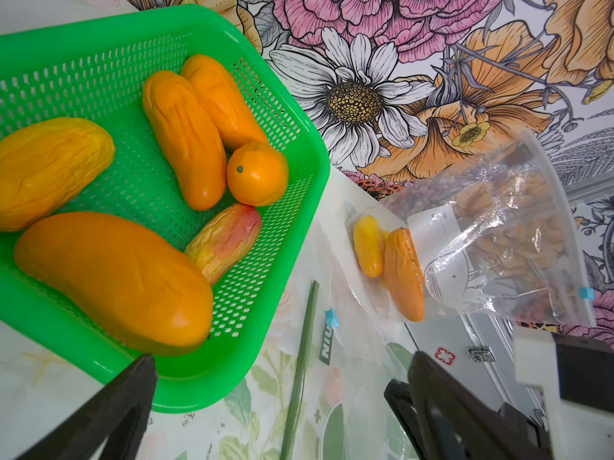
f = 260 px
**Find the distance between the big mango at 112,278 and the camera. A rough figure will do.**
18 centimeters

**Find the distance between the point at 259,150 and the camera. A rough figure will do.**
31 centimeters

**Find the distance between the point at 512,193 and the camera. A rough figure will do.**
42 centimeters

